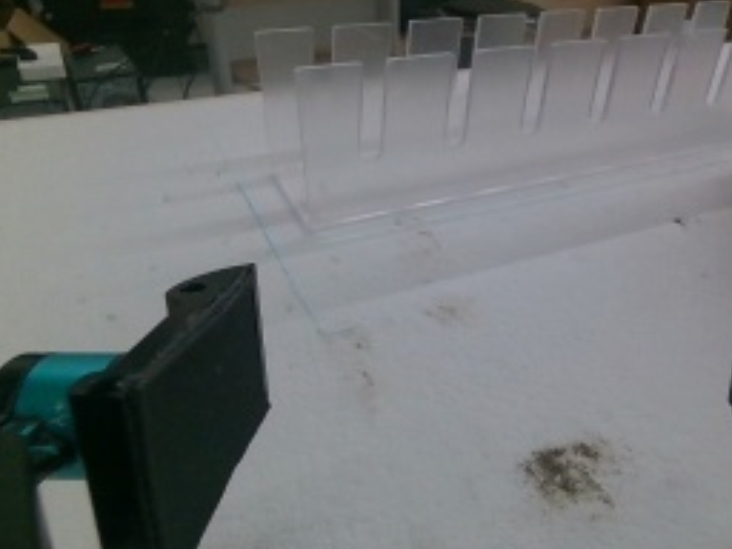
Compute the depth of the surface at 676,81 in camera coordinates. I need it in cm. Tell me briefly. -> The surface at 676,81 is at a depth of 29.2 centimeters.
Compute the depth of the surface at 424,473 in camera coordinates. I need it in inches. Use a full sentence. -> The estimated depth of the surface at 424,473 from the camera is 6.3 inches.
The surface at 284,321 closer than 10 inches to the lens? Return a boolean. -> true
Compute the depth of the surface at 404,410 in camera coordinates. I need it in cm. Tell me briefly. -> The depth of the surface at 404,410 is 17.9 centimeters.
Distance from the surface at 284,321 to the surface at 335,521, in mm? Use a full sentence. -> In the real scene, the surface at 335,521 and the surface at 284,321 are separated by 82 millimeters, point to point.
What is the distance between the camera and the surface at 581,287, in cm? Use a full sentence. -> Measured from the camera, the surface at 581,287 is 22.5 centimeters away.
